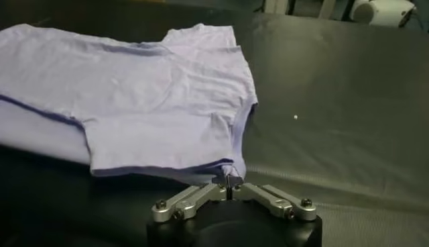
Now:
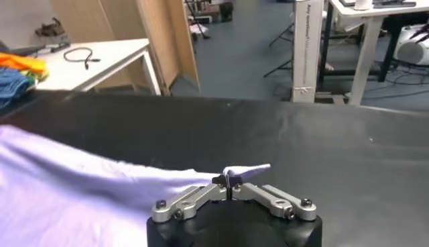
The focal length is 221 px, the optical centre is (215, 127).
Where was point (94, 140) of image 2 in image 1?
[84, 30]
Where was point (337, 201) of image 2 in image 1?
[294, 68]
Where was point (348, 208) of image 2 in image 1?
[301, 71]
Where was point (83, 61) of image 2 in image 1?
out of view
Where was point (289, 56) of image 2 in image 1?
[258, 6]
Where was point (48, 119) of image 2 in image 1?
[22, 12]
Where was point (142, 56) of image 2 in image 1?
out of view
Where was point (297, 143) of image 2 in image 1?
[268, 38]
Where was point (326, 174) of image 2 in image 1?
[288, 55]
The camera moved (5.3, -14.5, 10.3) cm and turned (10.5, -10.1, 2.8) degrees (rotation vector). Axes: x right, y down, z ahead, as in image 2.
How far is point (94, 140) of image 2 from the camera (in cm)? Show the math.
In image 1: (84, 30)
Lens distortion: small
Without the rotation = (84, 30) rotated by (-10.5, 10.1, -2.8) degrees = (135, 85)
Parallax in y = 85 − 140 = -55 px
Pixels from centre = 85 − 127 = -42 px
Depth = (focal length × move down − pixels from centre × move ahead) / parallax = (221 × (-14.5) − (-42) × 10.3) / (-55) = (-3204.5 − (-432.6)) / (-55) = -2771.9 / (-55) = 50.4 cm
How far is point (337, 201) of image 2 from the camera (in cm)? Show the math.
In image 1: (294, 68)
Lens distortion: small
Without the rotation = (294, 68) rotated by (-10.5, 10.1, -2.8) degrees = (336, 102)
Parallax in y = 102 − 201 = -99 px
Pixels from centre = 102 − 127 = -25 px
Depth = (focal length × move down − pixels from centre × move ahead) / parallax = (221 × (-14.5) − (-25) × 10.3) / (-99) = (-3204.5 − (-257.5)) / (-99) = -2947 / (-99) = 29.8 cm
